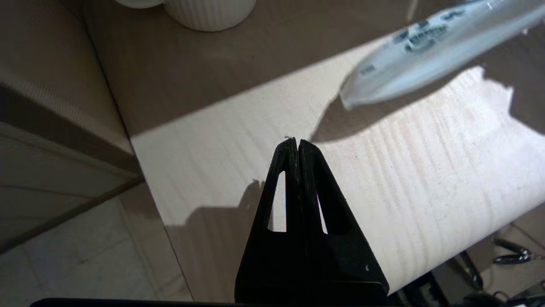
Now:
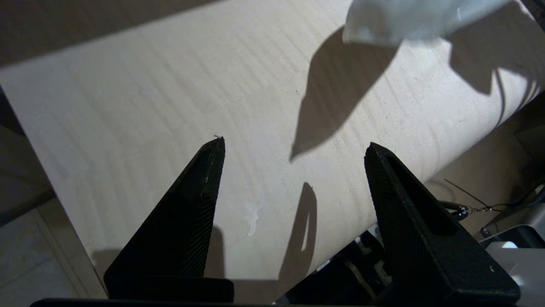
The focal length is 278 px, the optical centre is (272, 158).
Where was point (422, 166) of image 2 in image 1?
[472, 231]
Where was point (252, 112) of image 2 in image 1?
hidden
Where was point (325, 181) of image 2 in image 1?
[375, 240]
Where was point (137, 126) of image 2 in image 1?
[225, 184]
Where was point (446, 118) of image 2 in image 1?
[503, 185]
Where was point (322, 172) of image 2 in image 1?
[373, 232]
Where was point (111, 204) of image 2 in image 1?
[205, 246]
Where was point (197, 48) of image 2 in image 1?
[274, 117]
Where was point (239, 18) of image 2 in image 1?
[310, 88]
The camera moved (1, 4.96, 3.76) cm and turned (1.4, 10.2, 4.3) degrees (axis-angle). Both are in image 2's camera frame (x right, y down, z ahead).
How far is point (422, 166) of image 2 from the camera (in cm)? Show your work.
In image 1: (472, 231)
Lens distortion: small
With the camera's turn undone = (472, 231) rotated by (-1.4, -10.2, -4.3) degrees = (410, 218)
Shift in y = 218 - 166 = 52 px
Pixels from centre = 218 - 158 = 60 px
Depth = (focal length * move down - pixels from centre * move ahead) / shift = (278 * 4.96 - 60 * 3.76) / 52 = (1378.88 - 225.6) / 52 = 1153.28 / 52 = 22.2 cm
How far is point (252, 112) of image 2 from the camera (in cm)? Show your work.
In image 1: hidden, so can't triangulate
Depth by eye ≈ 19.1 cm
